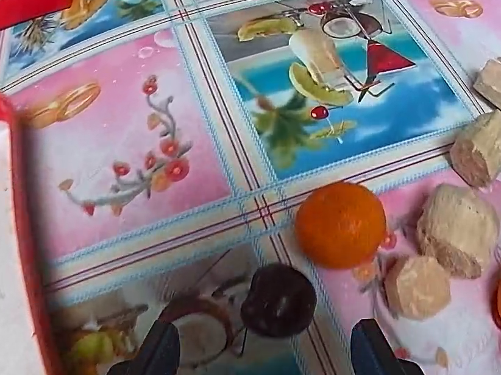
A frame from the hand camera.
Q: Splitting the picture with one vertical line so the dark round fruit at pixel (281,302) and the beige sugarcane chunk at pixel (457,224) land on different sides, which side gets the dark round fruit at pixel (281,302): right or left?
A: left
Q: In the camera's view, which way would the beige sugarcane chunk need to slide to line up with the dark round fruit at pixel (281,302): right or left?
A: left
